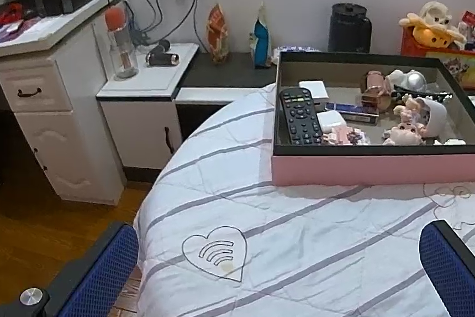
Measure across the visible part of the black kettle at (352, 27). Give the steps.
True size ≈ 15.1 cm
Edge pixels: (329, 27), (371, 28)
Apparent size = √((371 − 329)² + (28 − 27)²) = 42 px
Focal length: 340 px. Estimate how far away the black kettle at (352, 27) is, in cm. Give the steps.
Distance from the camera = focal length × true size ÷ apparent size = 340 × 15.1 ÷ 42 = 122.2 cm
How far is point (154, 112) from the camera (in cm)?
111.7
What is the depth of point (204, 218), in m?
0.349
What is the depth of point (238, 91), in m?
1.141
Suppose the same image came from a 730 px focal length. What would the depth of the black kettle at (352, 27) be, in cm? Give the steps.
Distance from the camera = focal length × true size ÷ apparent size = 730 × 15.1 ÷ 42 = 262.5 cm
